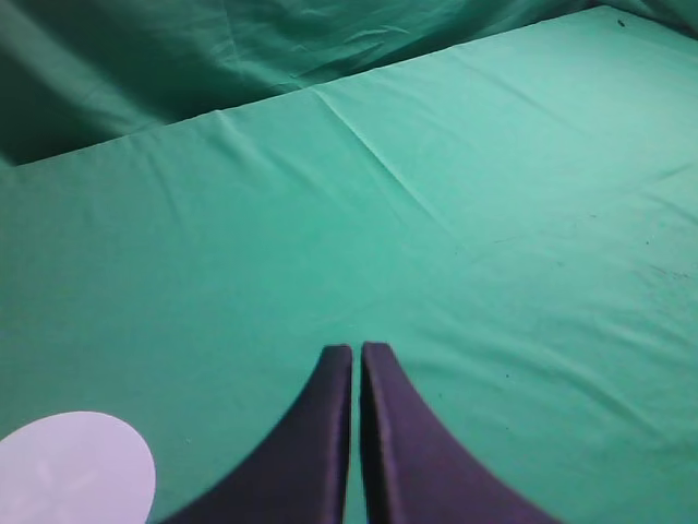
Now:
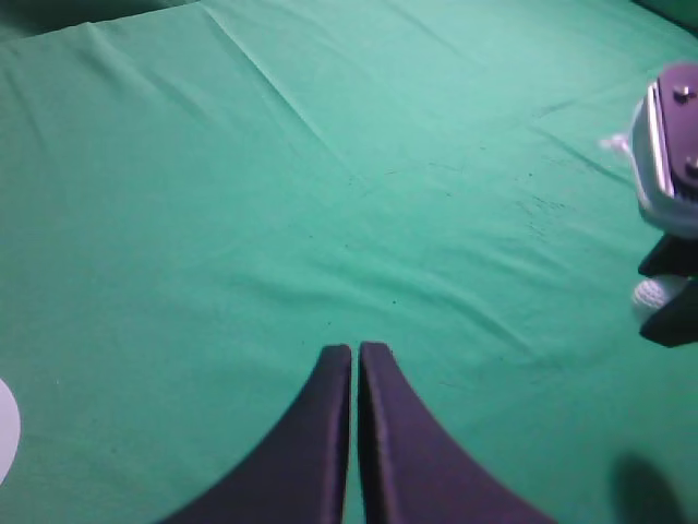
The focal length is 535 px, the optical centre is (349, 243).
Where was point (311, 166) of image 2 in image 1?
[417, 236]
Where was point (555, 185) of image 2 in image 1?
[676, 254]
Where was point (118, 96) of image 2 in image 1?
[242, 174]
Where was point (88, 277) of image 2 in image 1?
[217, 342]
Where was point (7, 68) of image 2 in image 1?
[149, 152]
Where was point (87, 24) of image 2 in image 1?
[216, 111]
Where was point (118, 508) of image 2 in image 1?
out of view
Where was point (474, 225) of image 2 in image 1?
[589, 296]
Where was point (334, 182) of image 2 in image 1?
[440, 252]
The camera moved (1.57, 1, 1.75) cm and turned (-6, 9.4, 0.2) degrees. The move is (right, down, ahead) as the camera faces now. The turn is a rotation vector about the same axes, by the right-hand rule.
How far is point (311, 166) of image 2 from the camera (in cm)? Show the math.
Same point in image 1: (417, 236)
Lens distortion: small
With the camera's turn undone = (417, 236) rotated by (6, -9.4, -0.2) degrees = (329, 180)
Parallax in x = 329 - 311 = 18 px
Pixels from centre = 329 - 349 = -20 px
Depth = (focal length · move right - pixels from centre · move ahead) / parallax = (535 · 1.57 - (-20) · 1.75) / 18 = (839.95 - (-35)) / 18 = 874.95 / 18 = 48.6 cm
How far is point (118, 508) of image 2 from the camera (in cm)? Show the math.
Same point in image 1: out of view, so can't triangulate
Depth by eye ≈ 30.3 cm
